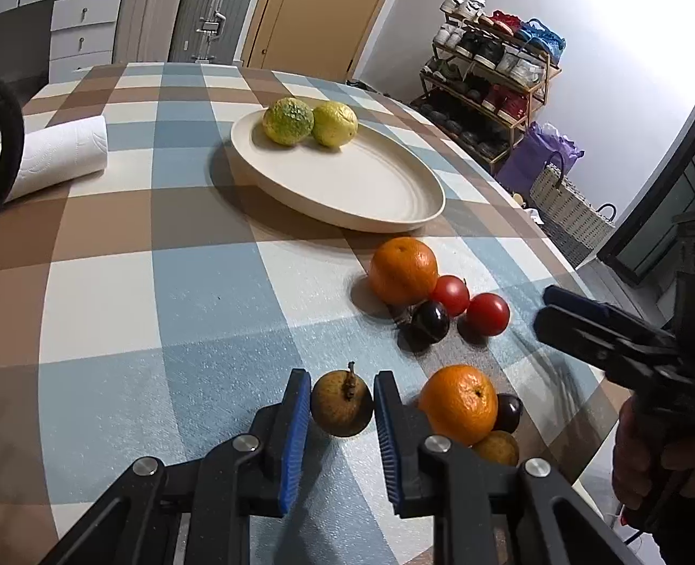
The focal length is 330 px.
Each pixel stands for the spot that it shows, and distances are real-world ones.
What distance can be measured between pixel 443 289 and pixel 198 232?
0.157 meters

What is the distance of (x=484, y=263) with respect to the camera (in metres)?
0.294

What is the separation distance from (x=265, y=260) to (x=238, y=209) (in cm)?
5.0

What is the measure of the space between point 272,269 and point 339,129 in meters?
0.183

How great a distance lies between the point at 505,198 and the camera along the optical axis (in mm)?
470

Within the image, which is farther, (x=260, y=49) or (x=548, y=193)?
(x=260, y=49)

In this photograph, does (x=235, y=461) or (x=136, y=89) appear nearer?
(x=235, y=461)

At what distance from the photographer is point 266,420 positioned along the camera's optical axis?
89mm

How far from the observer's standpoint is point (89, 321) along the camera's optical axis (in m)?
0.125

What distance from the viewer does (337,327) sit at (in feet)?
0.597

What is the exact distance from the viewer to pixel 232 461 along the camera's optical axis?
0.223 feet

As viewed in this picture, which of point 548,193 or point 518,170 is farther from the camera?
point 518,170

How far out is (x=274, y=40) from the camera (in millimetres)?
1928

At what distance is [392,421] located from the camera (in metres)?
0.089

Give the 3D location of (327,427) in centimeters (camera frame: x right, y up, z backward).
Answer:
(-0.7, -5.4, -11.7)

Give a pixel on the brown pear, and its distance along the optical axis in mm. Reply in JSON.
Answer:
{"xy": [341, 407], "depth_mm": 116}

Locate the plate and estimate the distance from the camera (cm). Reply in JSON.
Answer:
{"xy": [351, 193], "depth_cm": 28.0}

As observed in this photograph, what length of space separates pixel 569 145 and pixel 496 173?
17.72 inches

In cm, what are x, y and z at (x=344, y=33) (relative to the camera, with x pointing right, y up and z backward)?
(-1.6, 201.0, -213.4)
